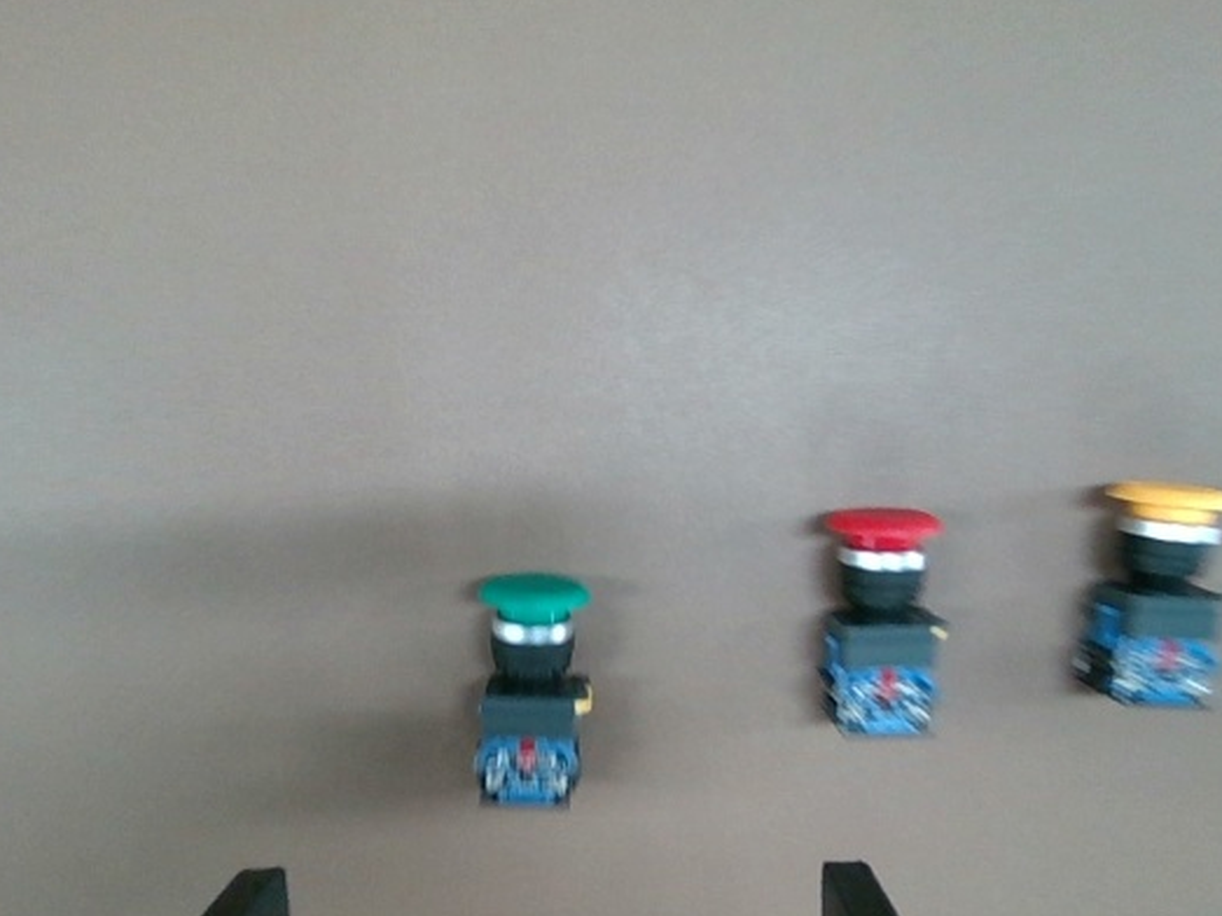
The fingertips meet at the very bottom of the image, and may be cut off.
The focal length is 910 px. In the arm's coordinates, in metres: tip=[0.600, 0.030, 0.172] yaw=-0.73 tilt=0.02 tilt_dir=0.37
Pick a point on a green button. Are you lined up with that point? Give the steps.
Green button: at (533, 720)
Spot straight below the gripper: (577, 667)
Gap right in the picture ≈ -0.014 m
Gap up in the picture ≈ -0.013 m
Picture right, in the arm's axes = (cos(yaw), sin(yaw)) = (cos(-0.73), sin(-0.73)) = (0.745, -0.667)
Picture up, in the arm's axes = (-sin(yaw), cos(yaw)) = (0.667, 0.745)
Move = gap right × picture right + gap up × picture up = -0.014 × (0.745, -0.667) + (-0.013) × (0.667, 0.745) = (-0.019, 0.000) m
New position = tip + move = (0.600, 0.030) + (-0.019, 0.000) = (0.581, 0.030) m
Distance to move = √((-0.019)² + 0.000²) = 0.019 m
Lined up (within 0.02 m)? 0.019 < 0.02, so yes
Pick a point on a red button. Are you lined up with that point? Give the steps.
Red button: at (882, 646)
Spot straight below the gripper: (577, 667)
Gap right in the picture ≈ 0.105 m
Gap up in the picture ≈ 0.011 m
Picture right, in the arm's axes = (cos(yaw), sin(yaw)) = (cos(-0.73), sin(-0.73)) = (0.745, -0.667)
Picture up, in the arm's axes = (-sin(yaw), cos(yaw)) = (0.667, 0.745)
Move = gap right × picture right + gap up × picture up = 0.105 × (0.745, -0.667) + 0.011 × (0.667, 0.745) = (0.086, -0.062) m
New position = tip + move = (0.600, 0.030) + (0.086, -0.062) = (0.686, -0.032) m
Distance to move = √(0.086² + (-0.062)²) = 0.106 m
Lined up (within 0.02 m)? 0.106 ≥ 0.02, so no
